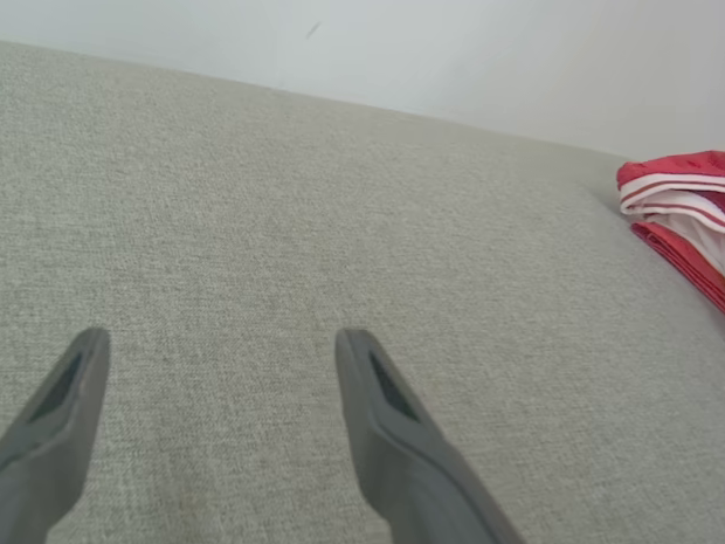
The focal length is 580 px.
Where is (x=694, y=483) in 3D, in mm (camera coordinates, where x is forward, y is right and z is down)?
(247, 124, 81)

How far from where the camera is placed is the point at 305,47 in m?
0.55

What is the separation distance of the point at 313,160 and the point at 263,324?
0.13 metres

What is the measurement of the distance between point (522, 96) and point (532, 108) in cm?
2.8

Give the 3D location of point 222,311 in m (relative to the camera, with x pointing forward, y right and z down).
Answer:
(0.186, -0.046, 0.013)

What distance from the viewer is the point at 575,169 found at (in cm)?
50.0

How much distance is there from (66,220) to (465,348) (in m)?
0.16

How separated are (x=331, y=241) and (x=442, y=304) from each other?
0.170ft

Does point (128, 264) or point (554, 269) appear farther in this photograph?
point (554, 269)

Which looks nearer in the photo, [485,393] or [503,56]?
[485,393]

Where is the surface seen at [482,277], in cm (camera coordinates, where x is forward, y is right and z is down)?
(27.9, 5.2, 0.3)

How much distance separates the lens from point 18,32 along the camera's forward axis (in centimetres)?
41.5

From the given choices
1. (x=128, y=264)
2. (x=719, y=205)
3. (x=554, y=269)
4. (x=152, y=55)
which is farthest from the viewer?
(x=152, y=55)

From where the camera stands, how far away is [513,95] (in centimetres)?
71.5

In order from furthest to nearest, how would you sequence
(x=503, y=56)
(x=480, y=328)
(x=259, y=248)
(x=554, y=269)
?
(x=503, y=56)
(x=554, y=269)
(x=480, y=328)
(x=259, y=248)

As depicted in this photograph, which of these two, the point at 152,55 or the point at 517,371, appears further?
the point at 152,55

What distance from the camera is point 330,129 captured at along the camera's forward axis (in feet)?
1.15

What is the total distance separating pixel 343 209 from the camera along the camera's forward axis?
270 mm

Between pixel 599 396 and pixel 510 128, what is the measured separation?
55.0 cm

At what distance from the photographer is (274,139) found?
30.1cm

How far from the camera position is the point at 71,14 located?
42.8 centimetres

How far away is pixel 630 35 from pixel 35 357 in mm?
763

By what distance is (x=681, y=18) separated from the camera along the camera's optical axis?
2.458 feet
